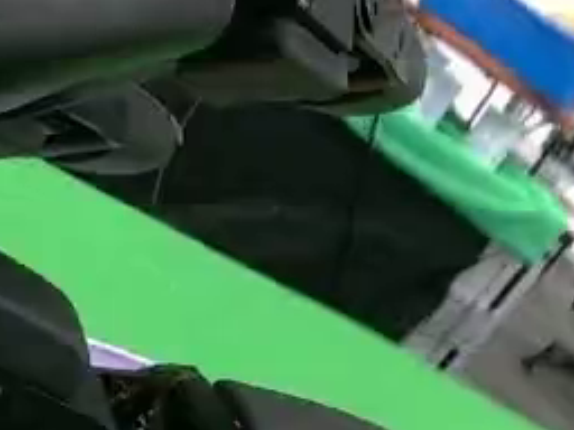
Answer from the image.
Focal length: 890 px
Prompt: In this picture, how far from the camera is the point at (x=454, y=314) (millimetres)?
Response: approximately 1072 mm

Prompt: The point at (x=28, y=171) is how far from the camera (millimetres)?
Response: approximately 478 mm

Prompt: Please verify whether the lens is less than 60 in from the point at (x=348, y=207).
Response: yes

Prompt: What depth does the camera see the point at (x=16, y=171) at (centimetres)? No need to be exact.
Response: approximately 47 cm

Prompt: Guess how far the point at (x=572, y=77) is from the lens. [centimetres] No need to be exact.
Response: approximately 107 cm

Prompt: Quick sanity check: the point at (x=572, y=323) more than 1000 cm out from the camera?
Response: no

